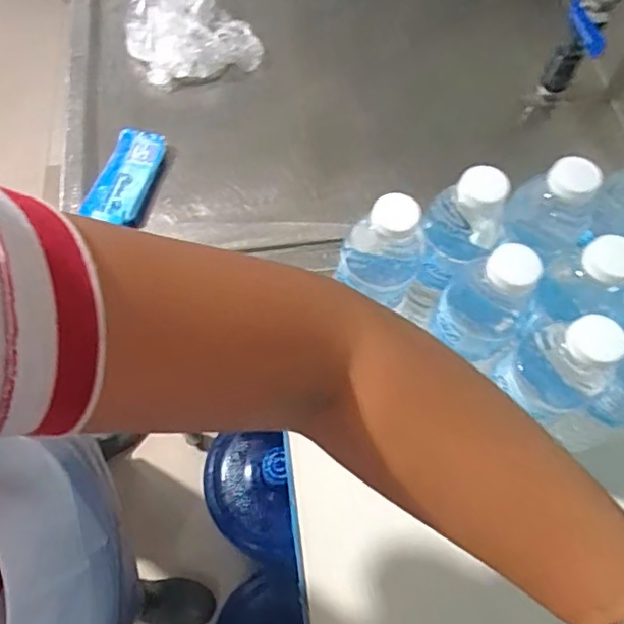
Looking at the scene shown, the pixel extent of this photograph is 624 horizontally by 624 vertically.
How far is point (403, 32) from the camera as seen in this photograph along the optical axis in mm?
889

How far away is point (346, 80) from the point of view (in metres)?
0.672

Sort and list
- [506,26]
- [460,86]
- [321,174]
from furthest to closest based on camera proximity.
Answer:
[460,86] → [506,26] → [321,174]

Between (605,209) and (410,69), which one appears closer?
(605,209)

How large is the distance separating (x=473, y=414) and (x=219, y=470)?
2.584ft

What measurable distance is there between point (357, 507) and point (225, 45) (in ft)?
1.676

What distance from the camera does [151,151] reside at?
599mm

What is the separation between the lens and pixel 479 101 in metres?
1.017

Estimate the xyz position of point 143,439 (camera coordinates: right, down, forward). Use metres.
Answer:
(-0.401, 0.297, 1.319)

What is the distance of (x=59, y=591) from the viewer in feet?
1.026

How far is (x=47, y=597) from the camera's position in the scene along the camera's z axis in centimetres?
28.9

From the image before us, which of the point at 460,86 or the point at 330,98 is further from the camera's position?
the point at 460,86

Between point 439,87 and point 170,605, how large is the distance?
1119 millimetres

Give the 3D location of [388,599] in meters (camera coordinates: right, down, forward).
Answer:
(0.060, 0.239, 0.499)

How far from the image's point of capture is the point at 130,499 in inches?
50.82

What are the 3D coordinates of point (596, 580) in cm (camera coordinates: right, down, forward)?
(11.5, 11.1, 25.8)

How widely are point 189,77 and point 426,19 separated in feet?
1.359

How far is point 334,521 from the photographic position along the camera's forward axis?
1.653ft

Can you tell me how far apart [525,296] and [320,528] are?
0.252m

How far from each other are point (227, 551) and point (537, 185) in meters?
1.022

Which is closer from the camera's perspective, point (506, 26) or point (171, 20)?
point (171, 20)

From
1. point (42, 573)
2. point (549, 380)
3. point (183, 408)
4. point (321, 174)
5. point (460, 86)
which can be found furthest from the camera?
point (460, 86)

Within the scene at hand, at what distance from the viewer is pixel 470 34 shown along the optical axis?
0.908m
